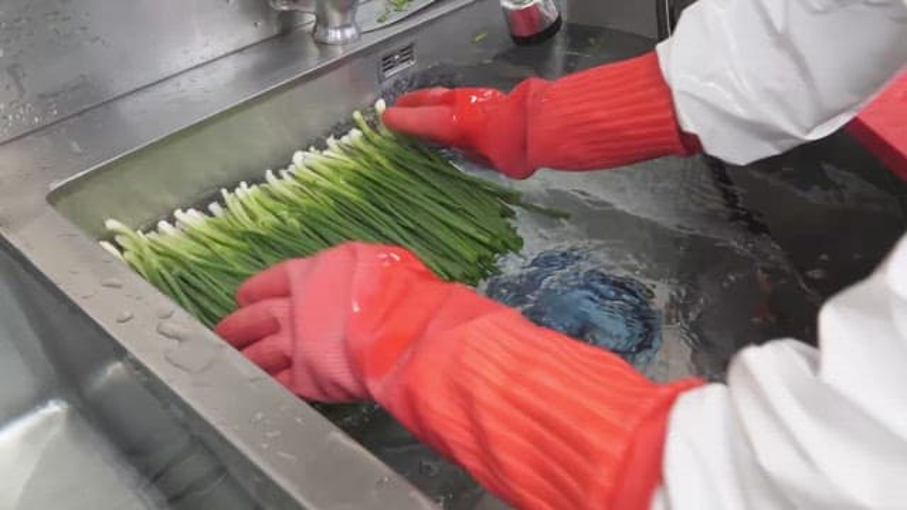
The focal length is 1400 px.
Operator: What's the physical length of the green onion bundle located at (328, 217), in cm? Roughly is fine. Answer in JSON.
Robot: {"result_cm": 41}
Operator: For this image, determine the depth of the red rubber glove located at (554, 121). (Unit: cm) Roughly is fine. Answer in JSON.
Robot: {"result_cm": 139}
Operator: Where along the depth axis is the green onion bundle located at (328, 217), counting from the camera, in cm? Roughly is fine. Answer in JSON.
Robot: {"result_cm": 141}
